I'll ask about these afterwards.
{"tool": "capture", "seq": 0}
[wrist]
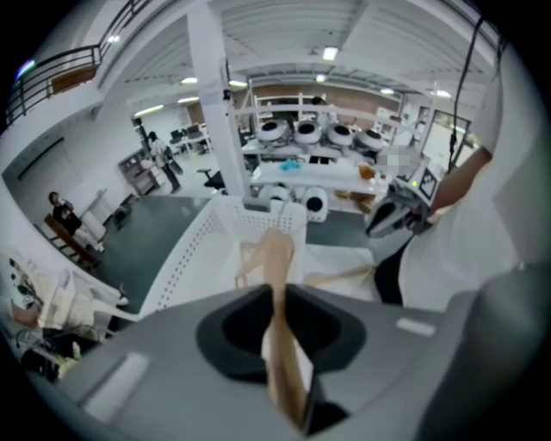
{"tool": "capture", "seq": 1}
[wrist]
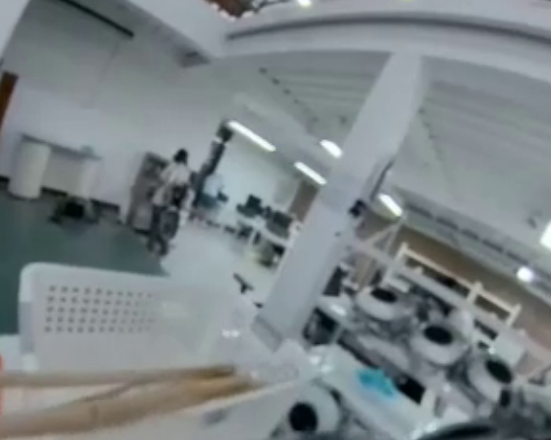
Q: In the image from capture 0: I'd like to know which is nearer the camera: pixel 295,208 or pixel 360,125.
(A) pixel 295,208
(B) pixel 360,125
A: (A) pixel 295,208
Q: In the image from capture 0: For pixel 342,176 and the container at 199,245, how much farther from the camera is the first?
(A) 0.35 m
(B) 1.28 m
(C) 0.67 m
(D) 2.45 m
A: (B) 1.28 m
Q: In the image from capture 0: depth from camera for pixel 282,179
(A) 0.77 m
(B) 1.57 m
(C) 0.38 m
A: (B) 1.57 m
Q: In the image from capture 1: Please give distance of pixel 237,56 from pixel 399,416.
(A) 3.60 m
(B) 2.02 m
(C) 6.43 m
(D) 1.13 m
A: (A) 3.60 m
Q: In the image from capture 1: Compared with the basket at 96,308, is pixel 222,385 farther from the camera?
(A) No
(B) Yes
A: (A) No
